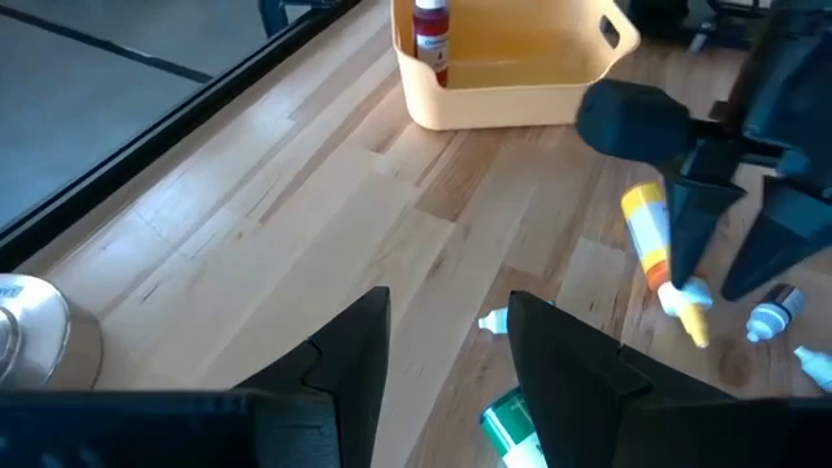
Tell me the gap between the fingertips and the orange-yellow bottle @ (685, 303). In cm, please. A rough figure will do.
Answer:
21 cm
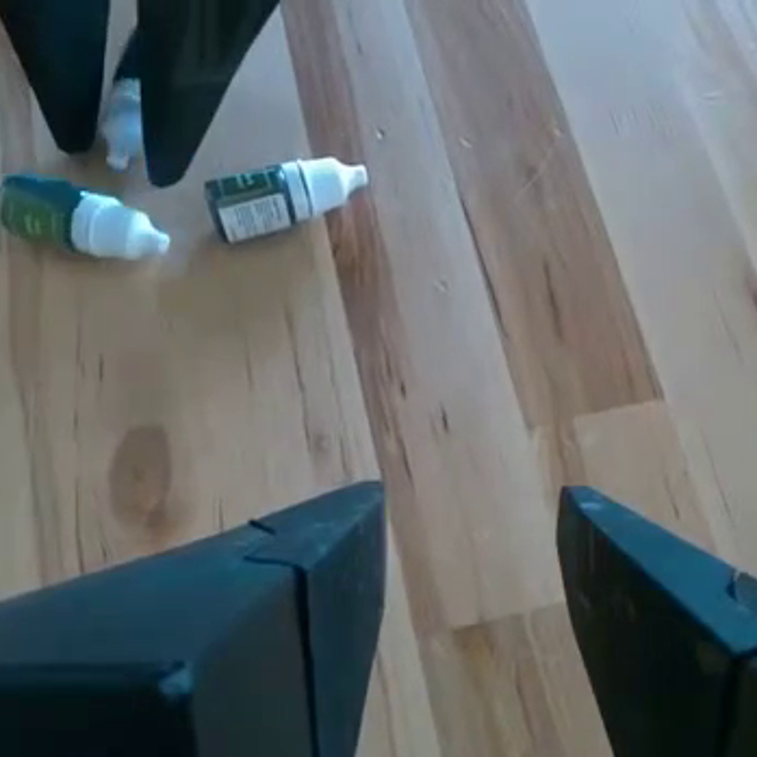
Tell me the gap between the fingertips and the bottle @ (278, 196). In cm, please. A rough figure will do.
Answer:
14 cm
